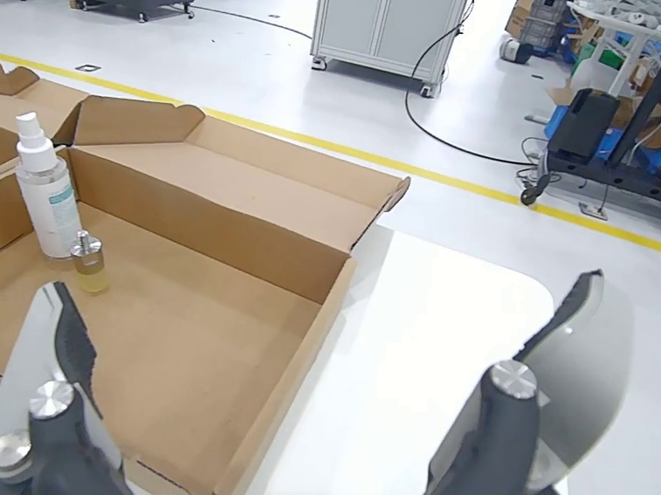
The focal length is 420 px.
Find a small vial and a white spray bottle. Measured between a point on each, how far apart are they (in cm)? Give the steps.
Small vial: at (88, 257), depth ≈ 35.5 cm
White spray bottle: at (41, 175), depth ≈ 34.2 cm
Offset across the image ≈ 7.7 cm
Depth offset = 35.5 - 34.2 = 1.3 cm
Distance = √(offset across the image² + depth offset²) = √(7.7² + 1.3²) = 7.8 cm
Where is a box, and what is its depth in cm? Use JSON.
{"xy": [228, 232], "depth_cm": 40.7}
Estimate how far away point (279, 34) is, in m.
3.621
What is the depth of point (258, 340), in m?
0.364
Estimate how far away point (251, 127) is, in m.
2.105
